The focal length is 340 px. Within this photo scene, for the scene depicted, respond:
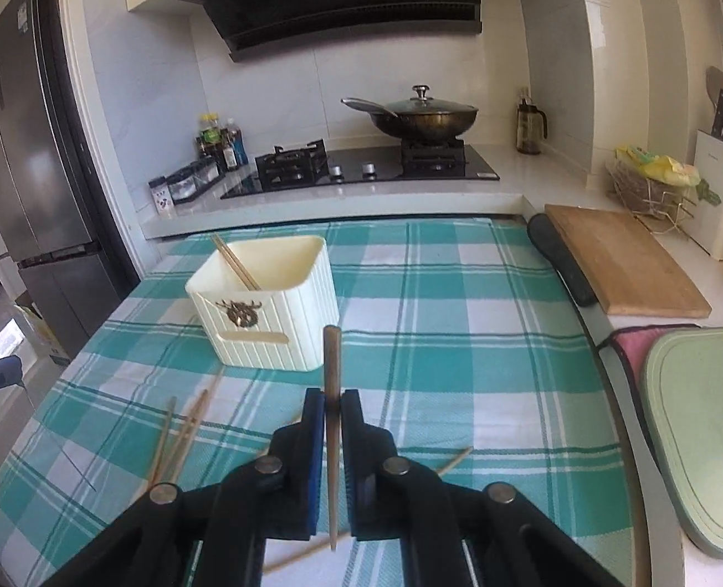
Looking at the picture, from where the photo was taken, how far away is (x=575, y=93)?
670 mm

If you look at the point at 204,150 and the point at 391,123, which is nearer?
the point at 391,123

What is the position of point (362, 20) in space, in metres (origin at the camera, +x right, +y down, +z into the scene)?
(0.028, -0.905, 0.859)

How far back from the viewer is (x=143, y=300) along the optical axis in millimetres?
607

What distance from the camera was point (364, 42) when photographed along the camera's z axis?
0.982 meters

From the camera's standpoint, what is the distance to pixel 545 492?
0.816 ft

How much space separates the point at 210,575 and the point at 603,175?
38.86 inches

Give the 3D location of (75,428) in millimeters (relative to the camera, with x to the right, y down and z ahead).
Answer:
(-418, 197, 340)

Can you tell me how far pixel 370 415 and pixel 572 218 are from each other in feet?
1.622

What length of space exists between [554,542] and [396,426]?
0.312 meters

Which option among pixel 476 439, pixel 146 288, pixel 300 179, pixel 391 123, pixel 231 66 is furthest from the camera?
pixel 231 66

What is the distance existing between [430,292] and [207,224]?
2.052 feet

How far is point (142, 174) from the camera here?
836 mm

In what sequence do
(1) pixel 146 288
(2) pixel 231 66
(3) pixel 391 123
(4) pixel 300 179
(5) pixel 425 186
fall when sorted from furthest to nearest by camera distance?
(2) pixel 231 66
(4) pixel 300 179
(3) pixel 391 123
(5) pixel 425 186
(1) pixel 146 288

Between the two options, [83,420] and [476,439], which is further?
[83,420]

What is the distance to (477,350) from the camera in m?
0.415

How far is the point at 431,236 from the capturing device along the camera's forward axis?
672 millimetres

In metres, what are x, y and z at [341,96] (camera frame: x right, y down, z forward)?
(-0.061, -0.735, 1.117)

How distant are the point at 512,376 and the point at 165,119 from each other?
1218 mm

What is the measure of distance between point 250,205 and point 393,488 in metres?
0.829

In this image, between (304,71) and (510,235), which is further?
(304,71)

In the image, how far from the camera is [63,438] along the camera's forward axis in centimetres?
32.1

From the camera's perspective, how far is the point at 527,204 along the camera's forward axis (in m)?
0.659
